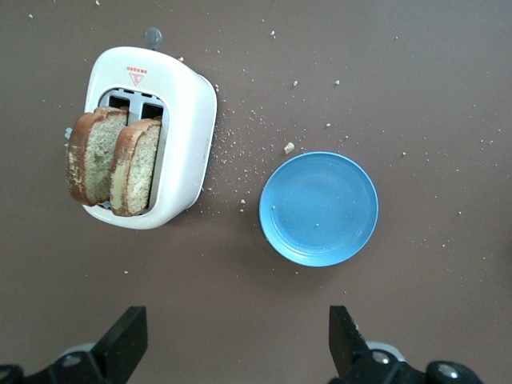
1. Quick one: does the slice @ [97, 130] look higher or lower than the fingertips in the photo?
higher
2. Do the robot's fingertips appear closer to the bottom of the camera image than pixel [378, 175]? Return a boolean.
true
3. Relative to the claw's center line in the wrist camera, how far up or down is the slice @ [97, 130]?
up 0.116 metres
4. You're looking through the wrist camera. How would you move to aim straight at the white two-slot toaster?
left 0.128 metres / up 0.179 metres
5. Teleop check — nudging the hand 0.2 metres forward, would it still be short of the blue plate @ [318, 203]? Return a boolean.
true
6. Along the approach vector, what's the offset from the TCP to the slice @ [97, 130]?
about 0.164 metres
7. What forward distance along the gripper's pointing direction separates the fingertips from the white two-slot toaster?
about 0.209 metres
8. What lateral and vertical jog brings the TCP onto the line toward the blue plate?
right 0.113 metres / up 0.016 metres
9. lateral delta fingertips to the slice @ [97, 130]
left 0.157 metres
